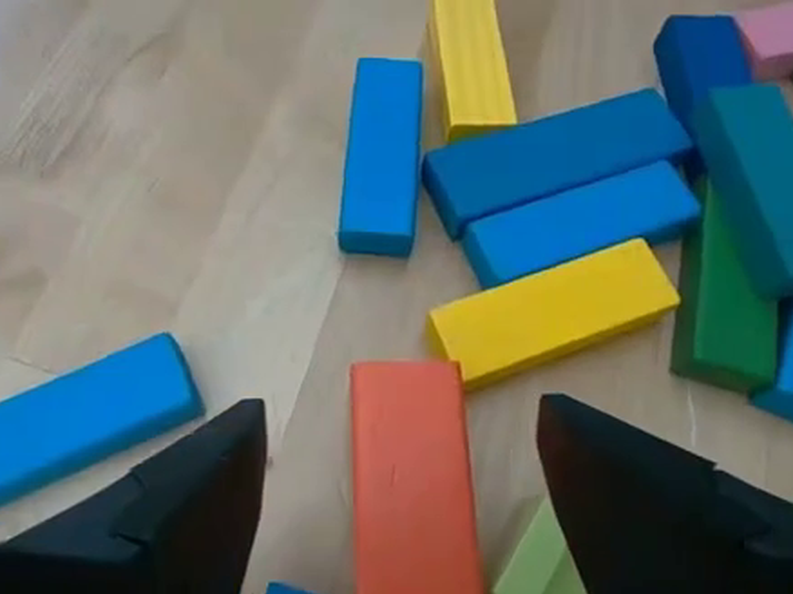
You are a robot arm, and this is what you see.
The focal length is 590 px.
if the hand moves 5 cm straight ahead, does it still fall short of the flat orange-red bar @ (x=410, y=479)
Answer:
no
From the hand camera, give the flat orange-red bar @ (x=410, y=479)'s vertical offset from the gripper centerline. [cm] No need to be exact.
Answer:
3 cm down
